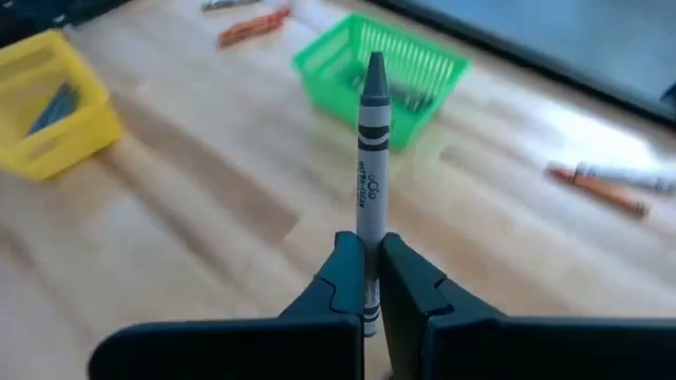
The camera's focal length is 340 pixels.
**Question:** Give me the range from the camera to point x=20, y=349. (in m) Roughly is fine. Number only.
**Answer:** 0.26

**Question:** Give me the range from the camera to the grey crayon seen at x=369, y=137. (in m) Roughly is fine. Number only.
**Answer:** 0.09

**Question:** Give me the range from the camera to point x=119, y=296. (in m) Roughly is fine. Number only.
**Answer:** 0.28

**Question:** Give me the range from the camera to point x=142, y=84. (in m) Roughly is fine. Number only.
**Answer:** 0.42

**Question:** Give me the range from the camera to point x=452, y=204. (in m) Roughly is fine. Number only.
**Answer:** 0.32

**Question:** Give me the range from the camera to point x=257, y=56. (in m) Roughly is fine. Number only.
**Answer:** 0.44

